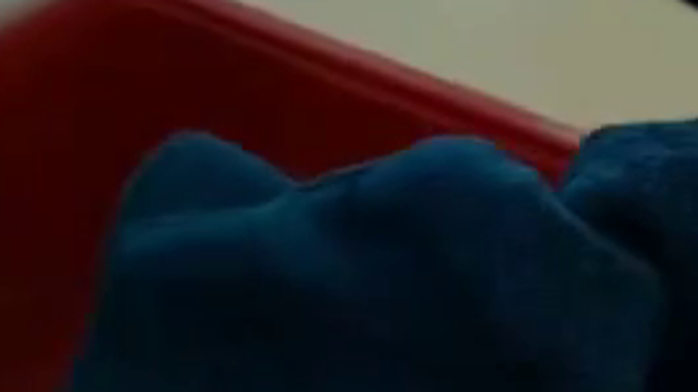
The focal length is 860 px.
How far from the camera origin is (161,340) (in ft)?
0.378

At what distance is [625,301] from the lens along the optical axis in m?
0.089

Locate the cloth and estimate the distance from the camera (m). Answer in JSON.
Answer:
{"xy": [472, 340], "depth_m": 0.096}

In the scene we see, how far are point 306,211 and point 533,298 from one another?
0.107 ft

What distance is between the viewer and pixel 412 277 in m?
0.100

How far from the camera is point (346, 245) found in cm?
10.5

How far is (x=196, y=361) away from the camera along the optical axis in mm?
113

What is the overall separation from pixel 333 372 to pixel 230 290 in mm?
17

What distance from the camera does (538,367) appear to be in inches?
3.59

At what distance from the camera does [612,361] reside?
0.088m

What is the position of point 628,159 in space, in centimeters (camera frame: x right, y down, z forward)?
(3.1, -0.4, 9.4)

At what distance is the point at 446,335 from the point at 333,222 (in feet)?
0.066

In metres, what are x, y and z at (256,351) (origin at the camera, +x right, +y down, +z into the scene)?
(-0.011, 0.020, 0.110)

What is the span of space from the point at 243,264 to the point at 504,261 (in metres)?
0.035

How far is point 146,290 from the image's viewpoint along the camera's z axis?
4.57 inches
